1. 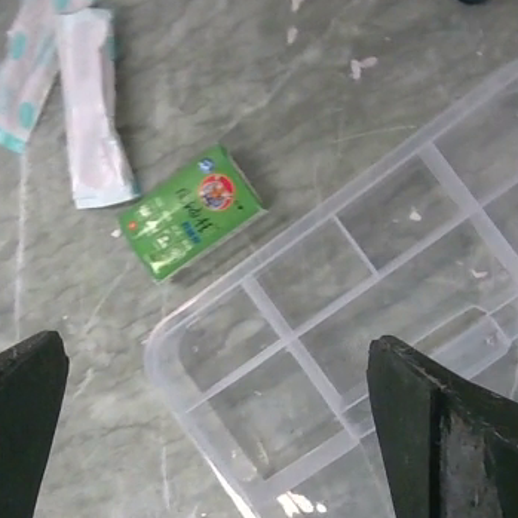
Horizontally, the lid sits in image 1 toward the right.
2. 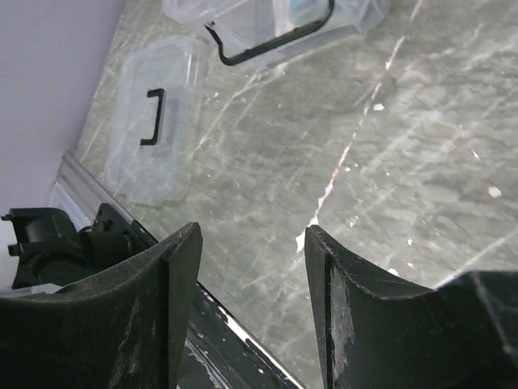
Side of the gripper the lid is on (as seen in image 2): left
